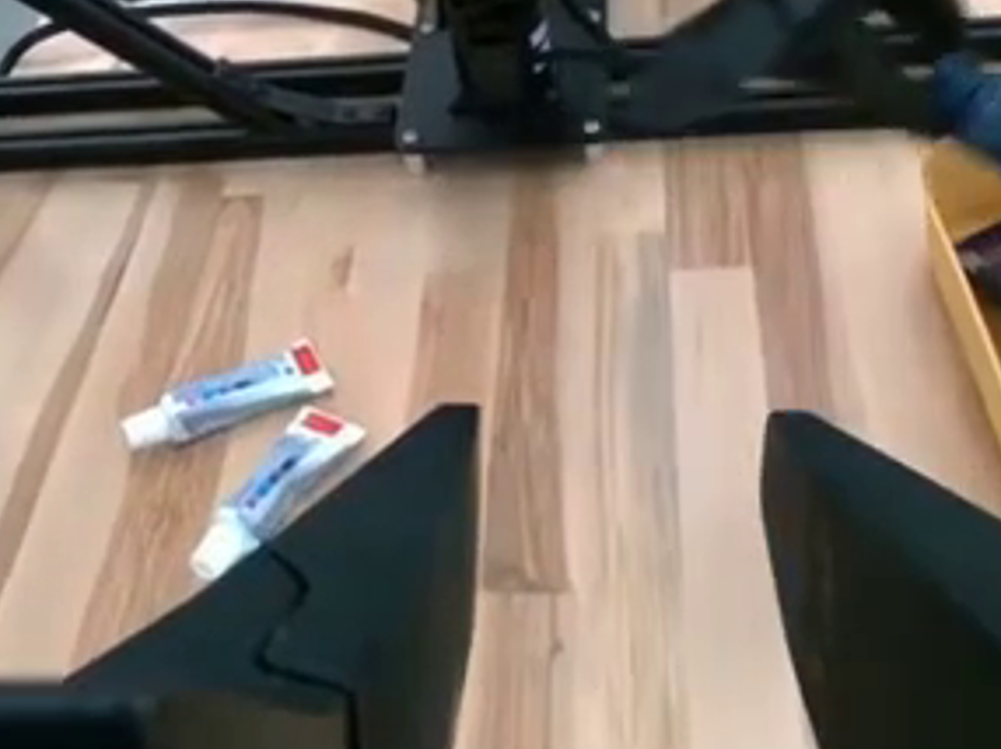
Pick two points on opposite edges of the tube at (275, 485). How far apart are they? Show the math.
Physical size ~ 9.9 cm
Edges: (195, 573), (337, 419)
Size in pixels = sqrt((337 - 195)**2 + (573 - 419)**2) = 209 px
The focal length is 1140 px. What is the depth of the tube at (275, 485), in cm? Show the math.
Depth = focal length * physical size / size in pixels = 1140 * 9.9 / 209 = 54.0 cm
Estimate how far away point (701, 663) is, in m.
0.465
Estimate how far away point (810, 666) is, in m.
0.092
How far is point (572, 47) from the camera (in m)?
0.690
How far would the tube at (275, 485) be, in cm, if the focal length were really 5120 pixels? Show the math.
Depth = focal length * physical size / size in pixels = 5120 * 9.9 / 209 = 242.5 cm
